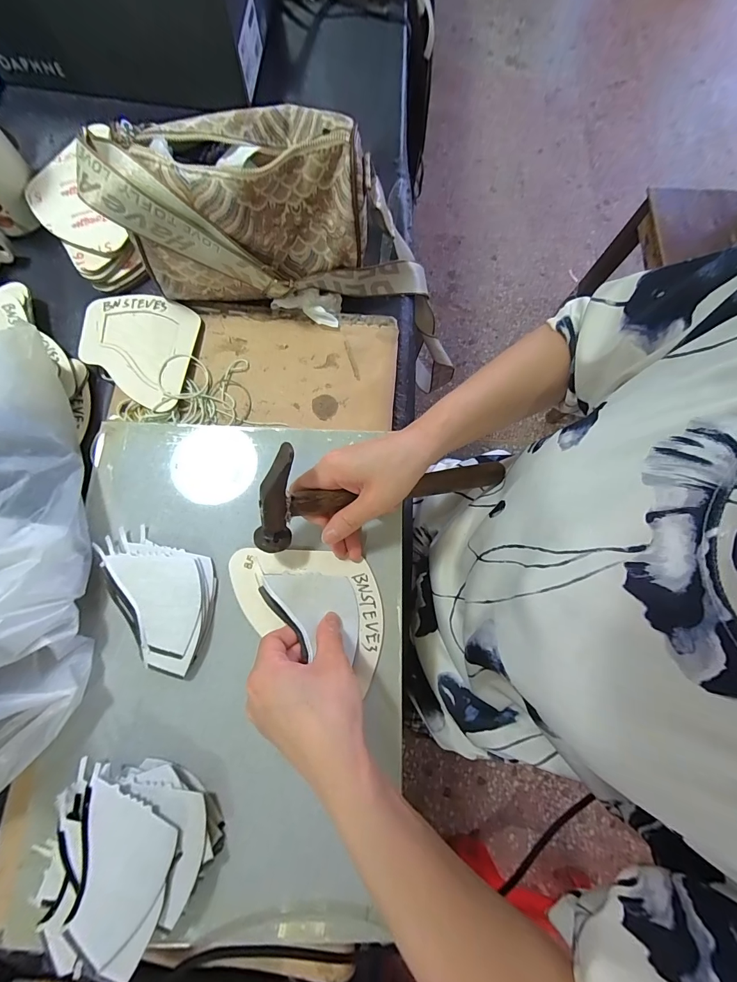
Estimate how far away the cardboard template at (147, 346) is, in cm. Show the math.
Opposite edges: (81, 331), (189, 364)
True span across the line of sight ≈ 11.8 cm
Span in pixels = √((189 − 81)² + (364 − 331)²) = 113 px
Focal length ≈ 370 px
Distance from the camera = focal length × true span ÷ span in pixels = 370 × 11.8 ÷ 113 = 38.6 cm
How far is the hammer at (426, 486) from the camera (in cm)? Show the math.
Opposite edges: (253, 541), (503, 465)
True span across the line of sight ≈ 22.7 cm
Span in pixels = √((503 − 253)² + (541 − 465)²) = 261 px
Distance from the camera = focal length × true span ÷ span in pixels = 370 × 22.7 ÷ 261 = 32.2 cm
